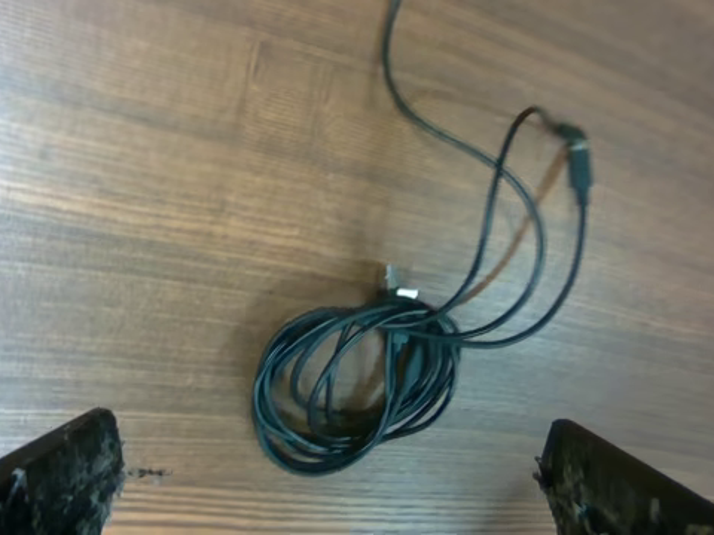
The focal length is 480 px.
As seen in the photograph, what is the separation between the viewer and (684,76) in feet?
1.039

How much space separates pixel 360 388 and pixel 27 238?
0.176 metres

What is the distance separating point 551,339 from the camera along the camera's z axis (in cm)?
31.0

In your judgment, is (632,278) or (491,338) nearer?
(491,338)

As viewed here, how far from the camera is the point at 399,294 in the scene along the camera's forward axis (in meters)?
0.235

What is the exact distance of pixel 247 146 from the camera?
0.741 feet

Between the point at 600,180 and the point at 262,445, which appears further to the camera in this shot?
the point at 600,180

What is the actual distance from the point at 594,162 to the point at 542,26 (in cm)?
8.7

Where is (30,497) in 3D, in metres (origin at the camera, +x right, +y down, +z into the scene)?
(-0.047, 0.033, 0.066)

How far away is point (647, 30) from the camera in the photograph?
0.985 feet

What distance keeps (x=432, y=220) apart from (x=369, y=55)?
0.091 m

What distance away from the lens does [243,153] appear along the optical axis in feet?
0.741

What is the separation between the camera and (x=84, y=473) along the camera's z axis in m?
0.080

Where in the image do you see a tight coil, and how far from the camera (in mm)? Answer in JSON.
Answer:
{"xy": [353, 378], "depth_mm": 264}

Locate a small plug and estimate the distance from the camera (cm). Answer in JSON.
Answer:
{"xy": [577, 156], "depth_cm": 28.8}

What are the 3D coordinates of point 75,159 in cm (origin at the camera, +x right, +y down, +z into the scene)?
(-12.1, -4.6, 20.1)

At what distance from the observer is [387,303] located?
0.229 meters

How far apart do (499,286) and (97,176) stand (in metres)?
0.220

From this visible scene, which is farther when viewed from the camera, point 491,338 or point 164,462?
point 491,338
